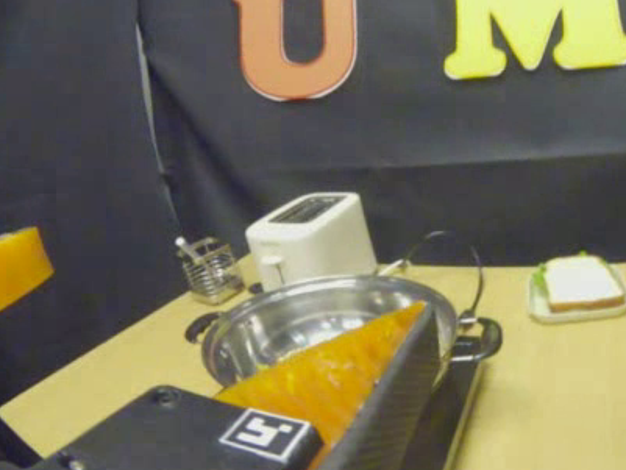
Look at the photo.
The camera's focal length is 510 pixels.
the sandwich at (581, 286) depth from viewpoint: 61 centimeters.
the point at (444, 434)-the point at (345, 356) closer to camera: The point at (345, 356).
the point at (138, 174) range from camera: 113 centimeters.
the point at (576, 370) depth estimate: 50 centimeters.
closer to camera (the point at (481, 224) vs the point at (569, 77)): The point at (569, 77).
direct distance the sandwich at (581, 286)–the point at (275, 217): 45 centimeters.
